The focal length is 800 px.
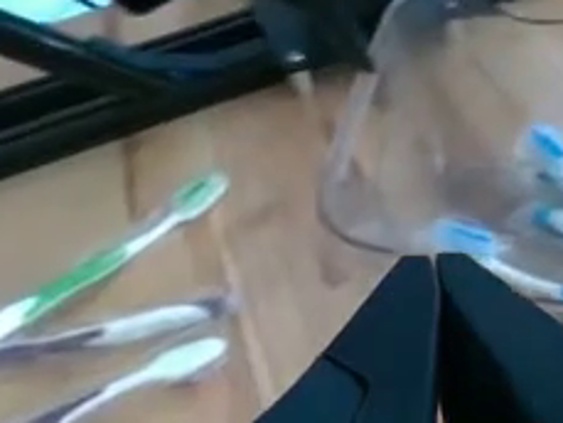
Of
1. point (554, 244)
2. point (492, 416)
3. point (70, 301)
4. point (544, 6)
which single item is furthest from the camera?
point (544, 6)

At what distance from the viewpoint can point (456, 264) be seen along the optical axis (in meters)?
0.099

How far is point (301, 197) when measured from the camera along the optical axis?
1.426 feet

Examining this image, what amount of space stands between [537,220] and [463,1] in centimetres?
21.2

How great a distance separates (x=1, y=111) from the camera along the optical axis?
1.745 ft

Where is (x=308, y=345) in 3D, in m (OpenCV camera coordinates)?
(0.014, 0.060, 0.366)

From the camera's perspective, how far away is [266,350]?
0.370m

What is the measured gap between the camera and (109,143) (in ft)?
1.680

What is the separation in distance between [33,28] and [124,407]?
0.739 ft

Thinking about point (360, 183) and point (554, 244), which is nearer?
point (554, 244)

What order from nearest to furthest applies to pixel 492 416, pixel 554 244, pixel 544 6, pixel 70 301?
1. pixel 492 416
2. pixel 554 244
3. pixel 70 301
4. pixel 544 6

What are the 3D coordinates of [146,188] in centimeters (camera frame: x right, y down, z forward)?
(-7.6, -1.4, 47.1)

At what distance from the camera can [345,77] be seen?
0.500 meters

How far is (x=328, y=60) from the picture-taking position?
50.6 centimetres

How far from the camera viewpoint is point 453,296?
0.088 metres

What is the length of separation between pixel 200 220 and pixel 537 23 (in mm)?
249

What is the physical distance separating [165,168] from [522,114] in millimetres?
210

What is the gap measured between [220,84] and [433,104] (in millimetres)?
137

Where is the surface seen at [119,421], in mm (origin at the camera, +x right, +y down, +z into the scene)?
(-69, 90, 363)

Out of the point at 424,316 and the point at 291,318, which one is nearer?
the point at 424,316

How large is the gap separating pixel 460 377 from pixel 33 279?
38.7 cm

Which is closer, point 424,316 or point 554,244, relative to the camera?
point 424,316

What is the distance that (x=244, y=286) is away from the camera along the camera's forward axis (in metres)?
0.399
